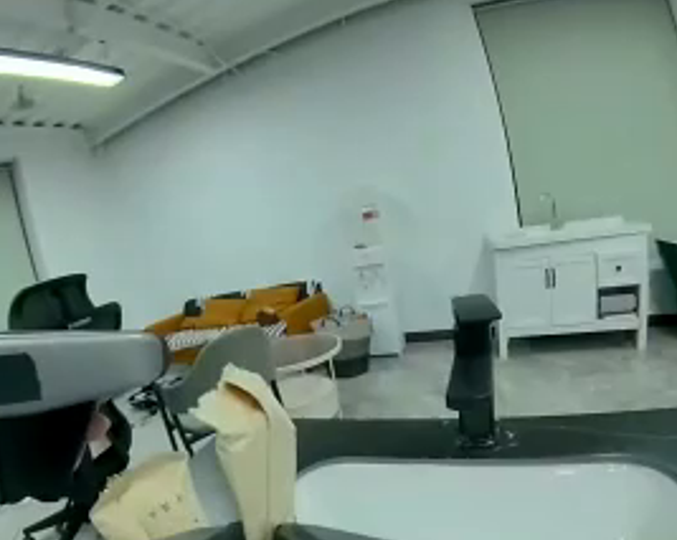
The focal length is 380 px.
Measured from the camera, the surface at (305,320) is 352 centimeters away.
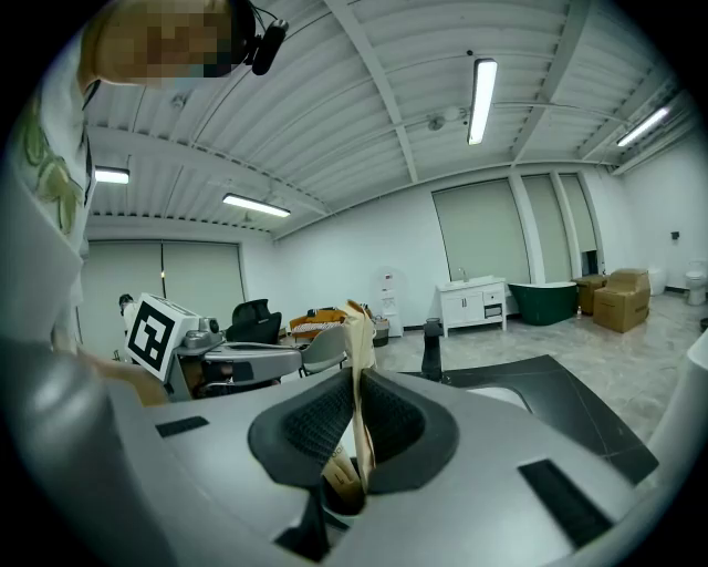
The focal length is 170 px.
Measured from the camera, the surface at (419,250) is 313 centimeters away.
